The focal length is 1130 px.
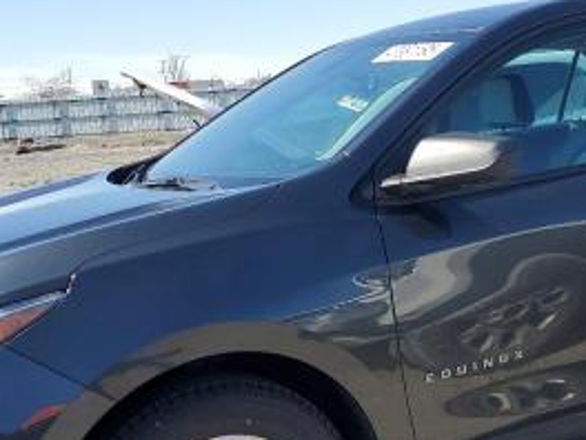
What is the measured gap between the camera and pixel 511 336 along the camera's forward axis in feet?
11.1

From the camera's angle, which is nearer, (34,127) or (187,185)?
(187,185)

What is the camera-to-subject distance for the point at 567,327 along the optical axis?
3.45 meters

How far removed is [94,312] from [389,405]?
0.88m

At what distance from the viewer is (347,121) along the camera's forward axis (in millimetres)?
3667

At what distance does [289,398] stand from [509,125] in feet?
3.97

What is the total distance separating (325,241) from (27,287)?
813 mm

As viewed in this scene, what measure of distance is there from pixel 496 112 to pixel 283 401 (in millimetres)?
1223

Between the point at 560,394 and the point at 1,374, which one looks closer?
the point at 1,374

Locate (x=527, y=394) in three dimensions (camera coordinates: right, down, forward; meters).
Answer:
(0.73, 0.54, 3.42)

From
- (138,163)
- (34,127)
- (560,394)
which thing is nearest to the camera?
(560,394)

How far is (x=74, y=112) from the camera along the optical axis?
167ft

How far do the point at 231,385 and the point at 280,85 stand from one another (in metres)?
1.76

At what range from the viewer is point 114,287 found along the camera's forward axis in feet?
9.86

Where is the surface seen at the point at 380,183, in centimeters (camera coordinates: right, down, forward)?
(26, -11, 335)

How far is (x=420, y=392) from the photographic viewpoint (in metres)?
3.26

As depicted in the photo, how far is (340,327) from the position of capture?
3.15m

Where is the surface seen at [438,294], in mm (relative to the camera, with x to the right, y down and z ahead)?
(426, 217, 3283)

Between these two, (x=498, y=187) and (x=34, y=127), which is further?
(x=34, y=127)

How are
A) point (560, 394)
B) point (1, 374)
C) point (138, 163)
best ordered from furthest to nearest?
point (138, 163)
point (560, 394)
point (1, 374)

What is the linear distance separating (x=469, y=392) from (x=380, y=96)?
101cm

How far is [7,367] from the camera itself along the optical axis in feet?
9.41

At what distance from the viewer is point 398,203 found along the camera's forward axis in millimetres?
3332
